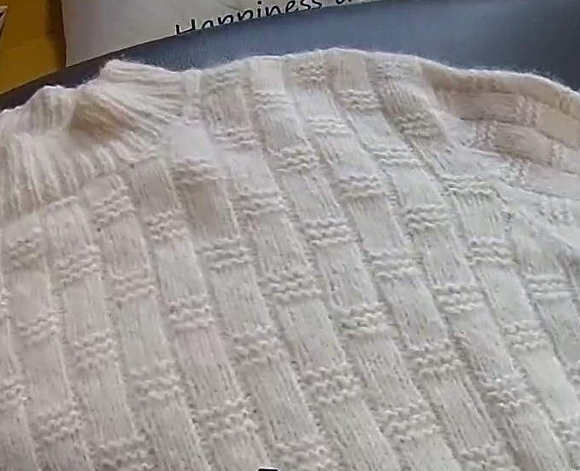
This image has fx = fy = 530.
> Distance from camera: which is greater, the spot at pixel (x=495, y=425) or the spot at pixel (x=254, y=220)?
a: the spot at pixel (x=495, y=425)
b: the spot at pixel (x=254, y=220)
b
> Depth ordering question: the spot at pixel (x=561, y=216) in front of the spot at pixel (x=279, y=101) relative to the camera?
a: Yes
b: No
a
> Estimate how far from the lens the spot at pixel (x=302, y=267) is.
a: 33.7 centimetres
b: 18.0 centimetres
b
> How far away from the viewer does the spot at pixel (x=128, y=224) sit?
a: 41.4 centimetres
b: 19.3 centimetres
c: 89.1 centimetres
b
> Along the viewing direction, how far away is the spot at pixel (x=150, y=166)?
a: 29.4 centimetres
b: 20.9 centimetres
b
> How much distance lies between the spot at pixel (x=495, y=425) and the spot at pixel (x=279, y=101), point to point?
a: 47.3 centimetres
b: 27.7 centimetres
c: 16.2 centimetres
c
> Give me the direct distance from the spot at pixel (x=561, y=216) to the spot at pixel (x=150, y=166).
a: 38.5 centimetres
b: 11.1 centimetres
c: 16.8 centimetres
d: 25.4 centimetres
c
